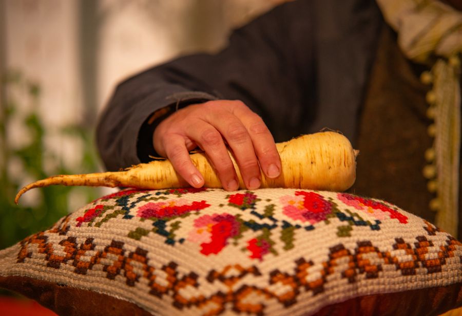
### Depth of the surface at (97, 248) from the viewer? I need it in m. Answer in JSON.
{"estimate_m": 0.458}

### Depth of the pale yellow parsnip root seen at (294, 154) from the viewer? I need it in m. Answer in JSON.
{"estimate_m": 0.510}

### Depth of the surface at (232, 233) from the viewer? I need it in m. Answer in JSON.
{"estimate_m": 0.425}

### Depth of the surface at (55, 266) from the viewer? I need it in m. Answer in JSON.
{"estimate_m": 0.473}

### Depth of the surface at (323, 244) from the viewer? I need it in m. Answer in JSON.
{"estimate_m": 0.426}

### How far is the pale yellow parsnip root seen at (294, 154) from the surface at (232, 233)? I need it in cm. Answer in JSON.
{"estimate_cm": 12.0}

